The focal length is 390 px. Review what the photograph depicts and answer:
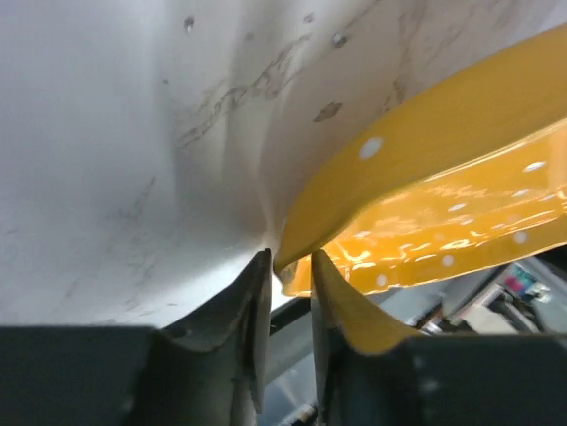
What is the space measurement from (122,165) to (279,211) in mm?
71

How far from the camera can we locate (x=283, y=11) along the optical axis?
0.087 meters

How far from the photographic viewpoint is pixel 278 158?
0.125 meters

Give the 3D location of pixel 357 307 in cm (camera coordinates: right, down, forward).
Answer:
(1.7, 2.1, 8.9)

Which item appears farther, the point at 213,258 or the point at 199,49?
the point at 213,258

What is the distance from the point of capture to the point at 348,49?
10.9 cm

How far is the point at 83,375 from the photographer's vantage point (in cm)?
3.2

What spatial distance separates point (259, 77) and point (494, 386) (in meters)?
0.084

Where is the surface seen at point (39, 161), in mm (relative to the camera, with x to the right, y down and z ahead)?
(-48, -10, 76)

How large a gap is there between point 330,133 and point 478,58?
8.4cm

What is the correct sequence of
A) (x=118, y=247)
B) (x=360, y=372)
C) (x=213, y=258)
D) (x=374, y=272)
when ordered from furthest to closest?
(x=374, y=272)
(x=213, y=258)
(x=118, y=247)
(x=360, y=372)

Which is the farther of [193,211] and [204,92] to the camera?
[193,211]

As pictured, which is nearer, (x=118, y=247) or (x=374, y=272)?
(x=118, y=247)

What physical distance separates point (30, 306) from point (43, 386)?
8.6 cm

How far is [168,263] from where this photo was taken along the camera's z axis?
5.04 inches

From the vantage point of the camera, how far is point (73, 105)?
0.073m

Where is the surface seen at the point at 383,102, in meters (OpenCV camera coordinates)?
(0.036, -0.040, 0.140)

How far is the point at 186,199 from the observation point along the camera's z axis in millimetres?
111

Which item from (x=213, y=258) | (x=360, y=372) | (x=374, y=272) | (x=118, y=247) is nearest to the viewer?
(x=360, y=372)

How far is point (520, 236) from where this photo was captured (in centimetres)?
22.5

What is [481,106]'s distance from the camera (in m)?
0.092

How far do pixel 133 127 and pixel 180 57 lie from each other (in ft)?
0.060

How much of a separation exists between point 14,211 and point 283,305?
0.173m
